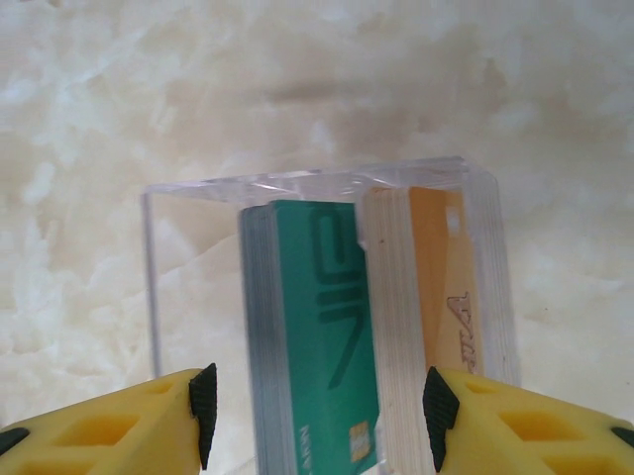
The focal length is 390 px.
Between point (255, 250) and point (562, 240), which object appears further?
point (562, 240)

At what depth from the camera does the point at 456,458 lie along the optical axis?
74mm

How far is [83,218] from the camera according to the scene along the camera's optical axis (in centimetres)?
20.3

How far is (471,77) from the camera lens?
0.162 metres

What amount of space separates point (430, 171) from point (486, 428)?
0.120 metres

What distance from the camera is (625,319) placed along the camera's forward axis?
146 mm

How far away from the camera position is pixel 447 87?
16.4cm

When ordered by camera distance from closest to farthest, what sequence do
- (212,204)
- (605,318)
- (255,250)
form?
1. (255,250)
2. (605,318)
3. (212,204)

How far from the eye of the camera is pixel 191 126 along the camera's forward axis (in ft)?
0.626

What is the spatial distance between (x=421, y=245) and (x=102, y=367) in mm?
175

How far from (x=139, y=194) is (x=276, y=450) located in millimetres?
143

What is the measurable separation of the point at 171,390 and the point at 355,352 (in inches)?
2.52

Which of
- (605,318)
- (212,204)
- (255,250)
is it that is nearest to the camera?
(255,250)

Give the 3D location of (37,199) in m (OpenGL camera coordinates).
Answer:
(-0.153, 0.023, -0.211)

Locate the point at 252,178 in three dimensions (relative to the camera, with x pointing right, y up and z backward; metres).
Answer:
(-0.030, 0.030, -0.183)

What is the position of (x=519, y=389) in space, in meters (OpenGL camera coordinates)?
(0.040, -0.029, -0.077)

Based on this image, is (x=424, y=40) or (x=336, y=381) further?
(x=424, y=40)

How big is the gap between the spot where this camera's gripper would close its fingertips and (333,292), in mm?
36

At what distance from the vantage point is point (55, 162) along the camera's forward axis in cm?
20.9

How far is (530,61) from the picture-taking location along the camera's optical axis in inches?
6.18

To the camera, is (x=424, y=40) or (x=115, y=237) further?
(x=115, y=237)

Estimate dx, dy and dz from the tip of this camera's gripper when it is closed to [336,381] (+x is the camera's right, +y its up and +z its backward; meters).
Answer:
(0.005, -0.008, -0.027)

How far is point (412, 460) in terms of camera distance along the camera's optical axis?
0.112 meters

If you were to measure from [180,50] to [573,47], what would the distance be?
0.176m

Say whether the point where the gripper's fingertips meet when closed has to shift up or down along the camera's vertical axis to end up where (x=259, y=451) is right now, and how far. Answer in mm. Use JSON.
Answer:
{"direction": "down", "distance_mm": 26}

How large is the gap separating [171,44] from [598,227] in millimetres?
210

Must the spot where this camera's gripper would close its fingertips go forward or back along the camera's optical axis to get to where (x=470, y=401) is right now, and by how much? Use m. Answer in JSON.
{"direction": "back", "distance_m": 0.021}
